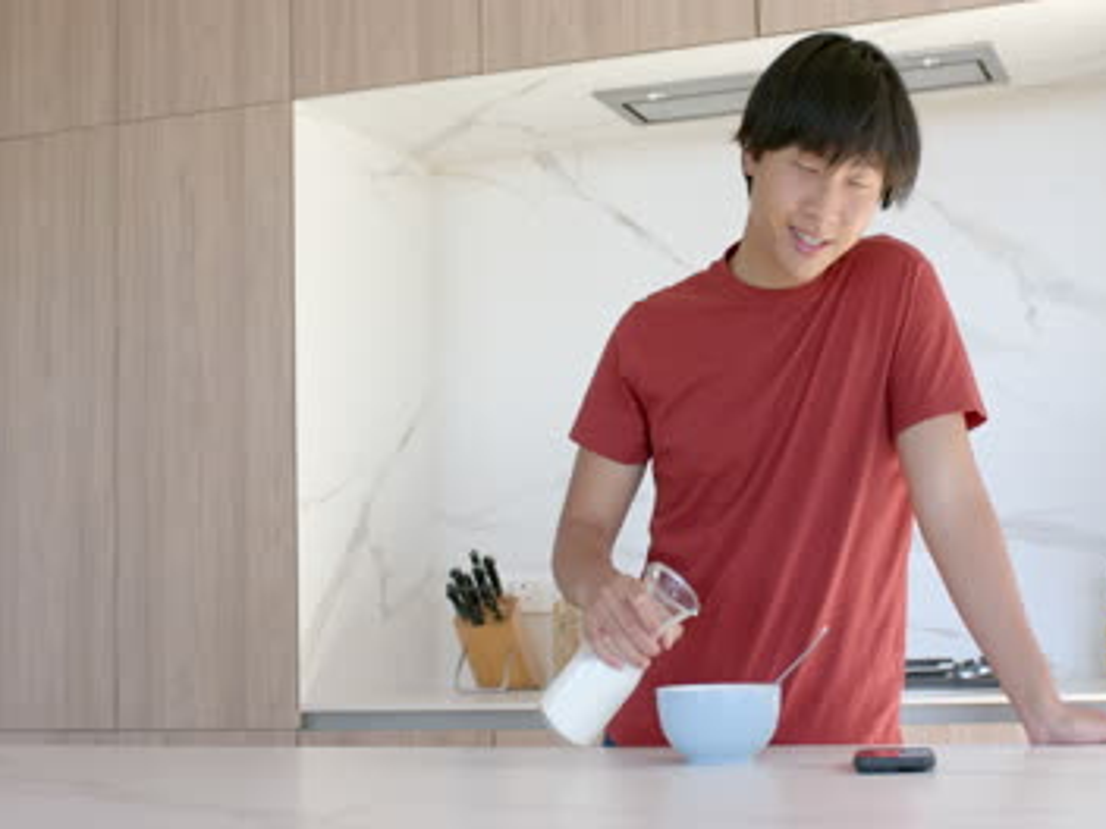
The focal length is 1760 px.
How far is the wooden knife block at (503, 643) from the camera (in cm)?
322.1
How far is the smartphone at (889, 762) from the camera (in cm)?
110.2
